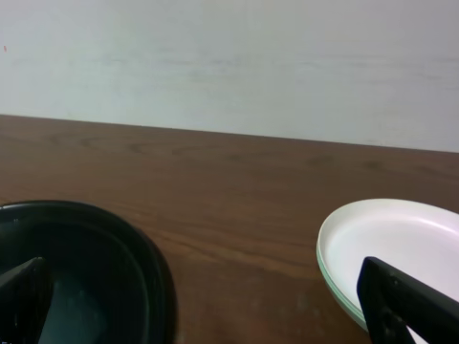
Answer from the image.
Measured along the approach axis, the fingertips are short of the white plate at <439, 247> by 0.18 m.
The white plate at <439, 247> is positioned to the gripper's right.
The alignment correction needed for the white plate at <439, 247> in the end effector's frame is 0.24 m right and 0.13 m down.
